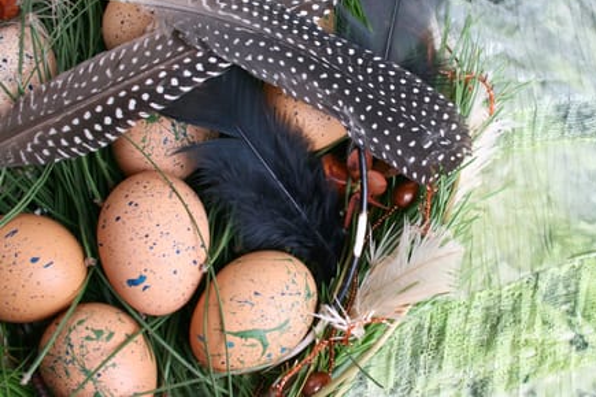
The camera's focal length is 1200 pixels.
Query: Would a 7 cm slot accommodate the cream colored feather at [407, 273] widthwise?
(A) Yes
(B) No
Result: (A)
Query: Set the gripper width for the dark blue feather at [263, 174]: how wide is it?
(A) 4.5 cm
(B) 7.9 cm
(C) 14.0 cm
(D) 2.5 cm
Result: (A)
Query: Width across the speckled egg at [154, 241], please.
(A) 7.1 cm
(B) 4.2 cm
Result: (B)
